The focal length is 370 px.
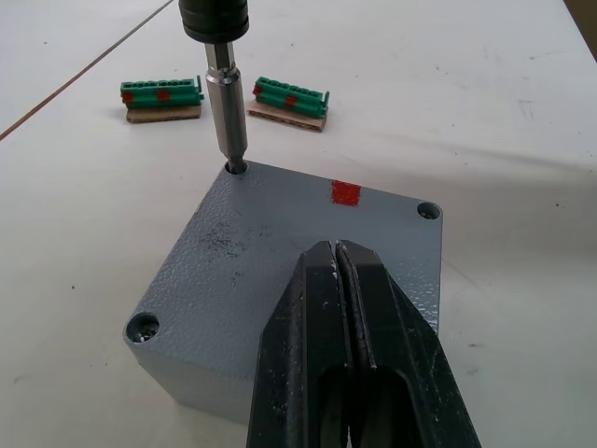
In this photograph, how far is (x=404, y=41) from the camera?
31.9 cm

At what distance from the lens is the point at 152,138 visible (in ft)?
0.720

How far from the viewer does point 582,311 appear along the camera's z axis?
0.161 meters

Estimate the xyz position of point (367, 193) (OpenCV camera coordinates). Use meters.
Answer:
(0.023, -0.010, 0.124)

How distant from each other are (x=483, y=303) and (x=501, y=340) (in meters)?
0.017

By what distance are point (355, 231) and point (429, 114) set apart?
17.5 centimetres

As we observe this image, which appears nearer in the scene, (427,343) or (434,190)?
(427,343)

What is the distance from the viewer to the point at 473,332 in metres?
0.151

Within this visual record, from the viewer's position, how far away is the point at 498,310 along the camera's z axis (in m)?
0.158

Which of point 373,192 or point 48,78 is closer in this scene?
point 373,192

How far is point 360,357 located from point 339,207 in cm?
6.4

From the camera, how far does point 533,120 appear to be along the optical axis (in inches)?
10.05

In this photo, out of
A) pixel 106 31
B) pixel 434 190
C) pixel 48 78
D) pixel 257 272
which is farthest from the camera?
pixel 106 31

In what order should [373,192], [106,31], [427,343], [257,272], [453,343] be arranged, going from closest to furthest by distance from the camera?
[427,343] < [257,272] < [373,192] < [453,343] < [106,31]

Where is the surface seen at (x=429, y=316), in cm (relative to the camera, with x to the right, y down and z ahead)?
(3.3, 2.4, 9.3)

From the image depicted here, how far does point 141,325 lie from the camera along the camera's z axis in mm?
92

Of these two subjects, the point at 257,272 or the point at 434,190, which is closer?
the point at 257,272

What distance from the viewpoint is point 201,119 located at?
23.3 cm

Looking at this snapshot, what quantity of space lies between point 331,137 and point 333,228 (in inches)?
5.03

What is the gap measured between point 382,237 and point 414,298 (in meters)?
0.021

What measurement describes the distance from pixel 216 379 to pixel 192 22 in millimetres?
84

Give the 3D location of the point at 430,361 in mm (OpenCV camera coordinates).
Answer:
(22, 23, 61)

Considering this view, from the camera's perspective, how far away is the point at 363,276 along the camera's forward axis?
0.252 ft
